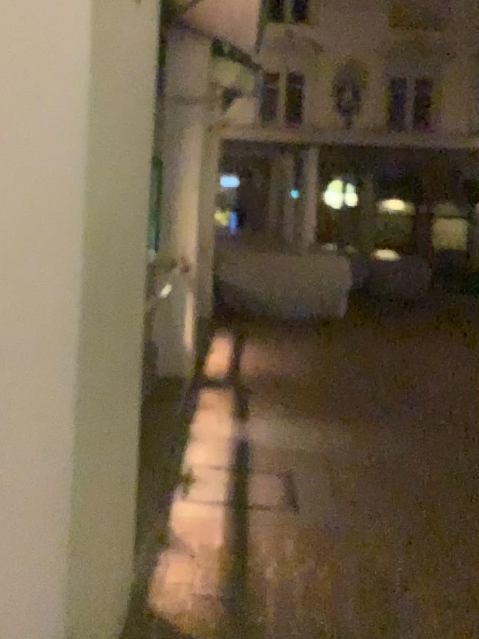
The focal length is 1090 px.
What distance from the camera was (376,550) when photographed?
493cm

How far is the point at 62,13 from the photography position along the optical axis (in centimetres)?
228

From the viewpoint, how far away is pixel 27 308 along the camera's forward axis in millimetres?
2376

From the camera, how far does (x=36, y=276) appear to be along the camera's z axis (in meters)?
2.37

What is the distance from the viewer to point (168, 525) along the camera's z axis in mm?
4900

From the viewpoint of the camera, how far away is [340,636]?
4038 mm

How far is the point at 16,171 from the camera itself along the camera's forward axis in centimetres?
233

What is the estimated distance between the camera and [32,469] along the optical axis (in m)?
2.43
